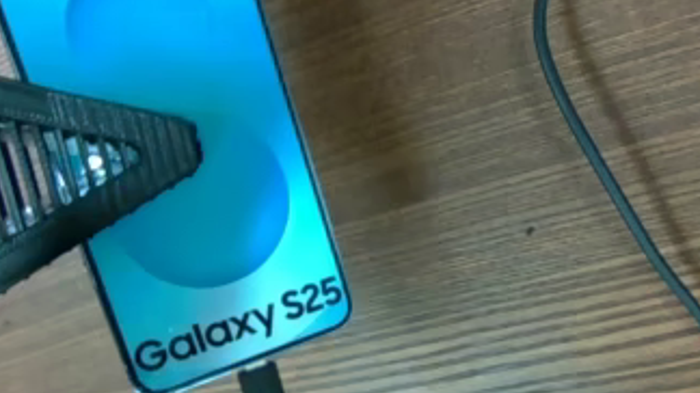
does point (552,378) sit further than 200 millimeters away from the lens
Answer yes or no.
Yes
Please report the distance between the lens and point (629,245). Give it in mm. A rough figure will do. Leave out the unit.
220
Say the depth of point (353,378). Give it in mm. A rough figure will do. Leave out the unit.
278
How far does the camera sit from point (631,98) (mm)? A rough figure will do. Leave out the unit.
211
